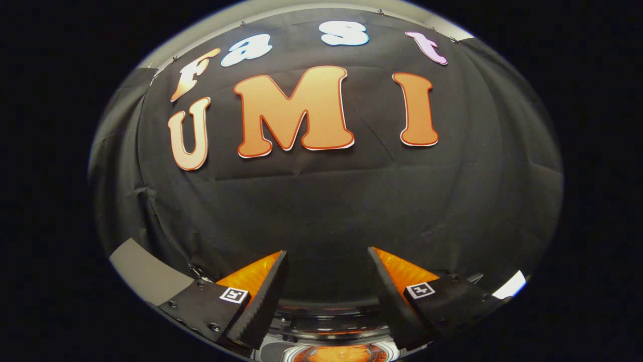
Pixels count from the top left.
1. Need depth of the surface at x=241, y=118 from the camera. Use a full sentence.
The camera's distance to the surface at x=241, y=118 comes out to 0.433 meters.
2. For the surface at x=243, y=114 and the surface at x=248, y=232, which is farther from the camera? Use a full sentence.
Between the surface at x=243, y=114 and the surface at x=248, y=232, the one lying at greater depth is the surface at x=248, y=232.
3. The surface at x=314, y=280 or the surface at x=411, y=105, which one's closer? Use a full sentence.
In the comparison between the surface at x=411, y=105 and the surface at x=314, y=280, the closer to the camera is the surface at x=411, y=105.
4. Give me the depth of the surface at x=190, y=166. Use a full sentence.
The camera is separated from the surface at x=190, y=166 by 0.475 meters.
5. What depth does the camera see the surface at x=328, y=219 at? Use a full sentence.
The surface at x=328, y=219 lies at roughly 0.532 meters from the camera.
6. Estimate the real-world distance between the surface at x=241, y=118 and the surface at x=190, y=166. Use a full sentence.
The distance of the surface at x=241, y=118 from the surface at x=190, y=166 is about 0.321 meters.
